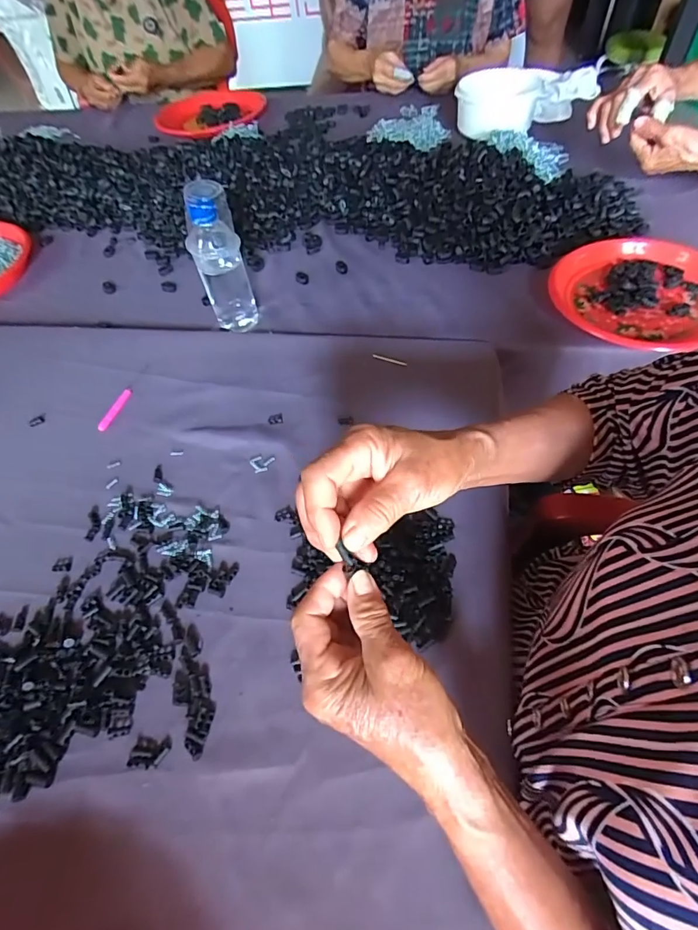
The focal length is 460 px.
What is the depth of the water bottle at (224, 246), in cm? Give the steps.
Edges: (192, 180), (241, 332)
Actual size: about 20.7 cm
Size in pixels = sqrt((241 - 192)^2 + (332 - 180)^2) = 160 px
Depth = focal length * actual size / size in pixels = 460 * 20.7 / 160 = 59.5 cm
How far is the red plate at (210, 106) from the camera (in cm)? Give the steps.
Edges: (156, 129), (264, 96)
Actual size: about 27.0 cm
Size in pixels = sqrt((264 - 156)^2 + (129 - 96)^2) = 113 px
Depth = focal length * actual size / size in pixels = 460 * 27.0 / 113 = 109.9 cm
